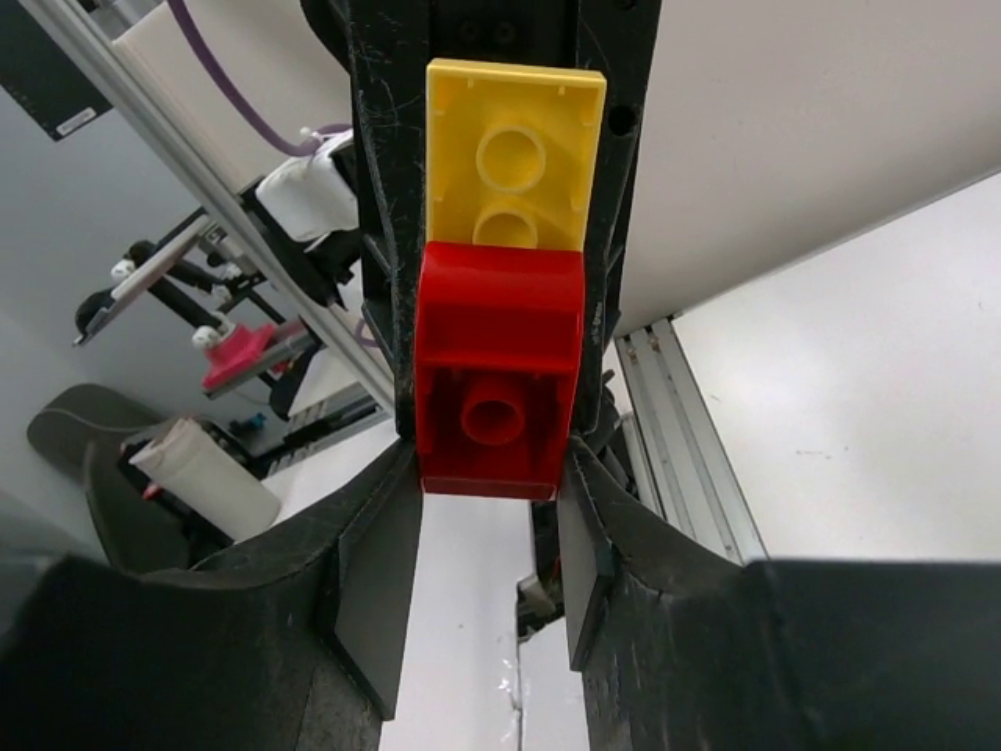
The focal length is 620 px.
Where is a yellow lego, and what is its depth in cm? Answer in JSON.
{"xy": [512, 129], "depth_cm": 11.0}
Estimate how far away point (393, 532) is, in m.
0.116
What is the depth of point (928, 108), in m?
0.660
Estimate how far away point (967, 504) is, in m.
0.415
